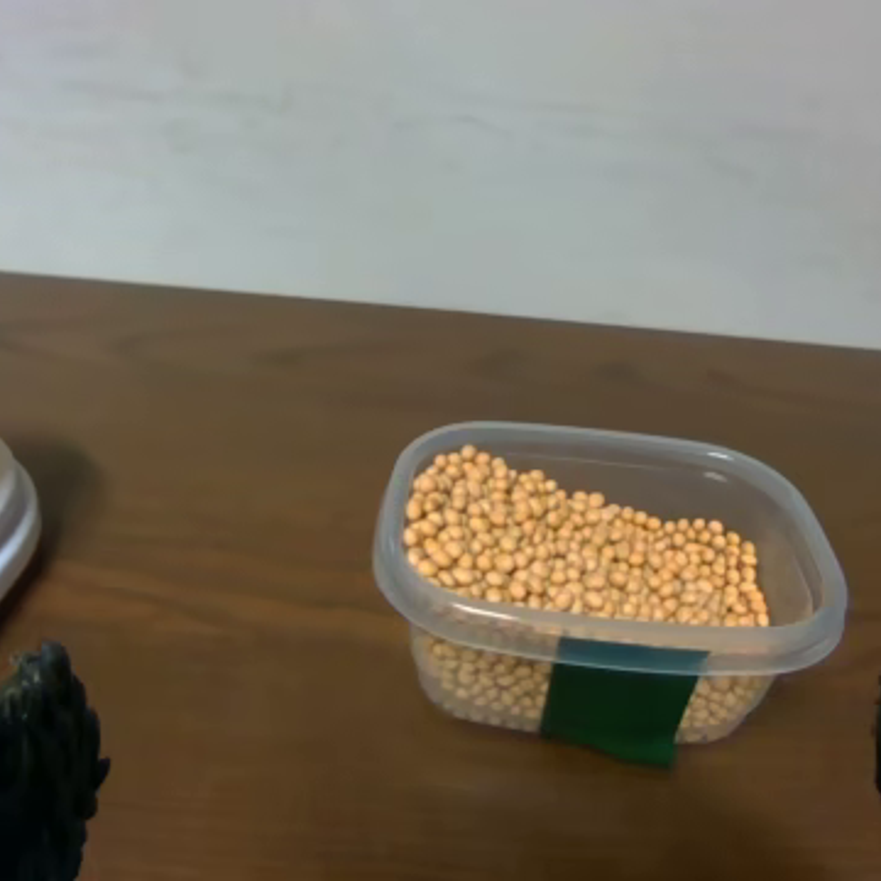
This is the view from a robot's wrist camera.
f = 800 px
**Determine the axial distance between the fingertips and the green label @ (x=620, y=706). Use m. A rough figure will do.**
0.13 m.

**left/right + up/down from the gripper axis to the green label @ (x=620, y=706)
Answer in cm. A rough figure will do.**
Right: 5 cm, down: 12 cm.

